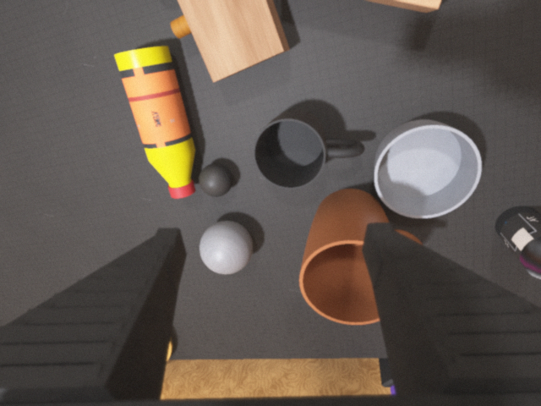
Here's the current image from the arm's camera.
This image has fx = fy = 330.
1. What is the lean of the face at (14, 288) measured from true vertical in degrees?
90
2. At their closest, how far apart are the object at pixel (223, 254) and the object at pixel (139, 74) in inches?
1.8
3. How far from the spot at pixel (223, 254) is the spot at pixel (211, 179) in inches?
3.4
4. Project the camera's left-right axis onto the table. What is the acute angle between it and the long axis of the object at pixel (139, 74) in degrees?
81
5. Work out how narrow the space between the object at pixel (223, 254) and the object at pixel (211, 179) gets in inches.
1.3
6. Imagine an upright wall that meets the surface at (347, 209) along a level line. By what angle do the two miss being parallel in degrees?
3
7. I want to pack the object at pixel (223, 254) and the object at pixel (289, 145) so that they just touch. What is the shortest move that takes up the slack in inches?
3.5
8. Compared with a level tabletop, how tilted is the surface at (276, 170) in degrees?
87
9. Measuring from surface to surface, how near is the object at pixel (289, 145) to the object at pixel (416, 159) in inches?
0.6
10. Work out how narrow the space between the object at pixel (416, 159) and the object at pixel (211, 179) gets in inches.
6.3
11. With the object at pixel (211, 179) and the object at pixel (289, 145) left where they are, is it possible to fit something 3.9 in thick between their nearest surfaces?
No
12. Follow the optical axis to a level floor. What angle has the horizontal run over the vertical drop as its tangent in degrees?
28
